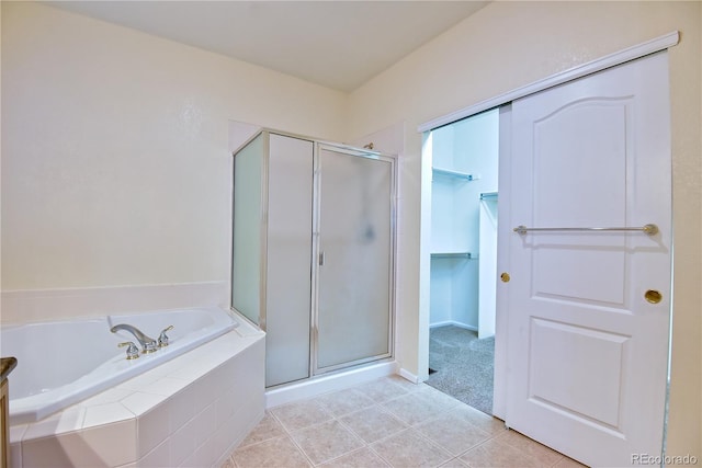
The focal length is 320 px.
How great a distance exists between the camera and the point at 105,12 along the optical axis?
7.11 feet

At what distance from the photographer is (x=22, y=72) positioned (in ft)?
6.77

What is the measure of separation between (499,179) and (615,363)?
1.12 meters

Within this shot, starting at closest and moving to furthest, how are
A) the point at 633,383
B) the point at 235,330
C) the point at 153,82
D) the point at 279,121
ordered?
the point at 633,383, the point at 235,330, the point at 153,82, the point at 279,121

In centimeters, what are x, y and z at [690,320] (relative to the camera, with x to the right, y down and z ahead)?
(137, 35, 127)

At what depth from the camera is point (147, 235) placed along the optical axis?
2404 millimetres

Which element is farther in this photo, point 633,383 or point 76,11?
point 76,11

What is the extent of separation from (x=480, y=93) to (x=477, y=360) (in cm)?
227

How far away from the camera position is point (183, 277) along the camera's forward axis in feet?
8.27

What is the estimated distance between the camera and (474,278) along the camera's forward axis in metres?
3.89

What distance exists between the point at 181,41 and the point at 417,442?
3.27 m

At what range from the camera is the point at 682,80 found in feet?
4.25

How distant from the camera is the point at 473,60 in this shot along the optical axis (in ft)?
6.96

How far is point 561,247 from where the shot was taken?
1.68 metres

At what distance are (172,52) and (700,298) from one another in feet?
11.5

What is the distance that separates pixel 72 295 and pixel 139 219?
25.7 inches

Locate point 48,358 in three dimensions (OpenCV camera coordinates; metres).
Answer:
(-1.81, 0.75, 1.89)

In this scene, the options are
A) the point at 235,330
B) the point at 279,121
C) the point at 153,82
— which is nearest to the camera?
the point at 235,330

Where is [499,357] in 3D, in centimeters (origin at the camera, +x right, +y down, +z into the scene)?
(92, 77, 195)

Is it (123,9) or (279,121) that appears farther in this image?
(279,121)

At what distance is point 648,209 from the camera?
1.39 metres

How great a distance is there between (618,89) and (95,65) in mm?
3207

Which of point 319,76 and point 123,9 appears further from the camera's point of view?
point 319,76
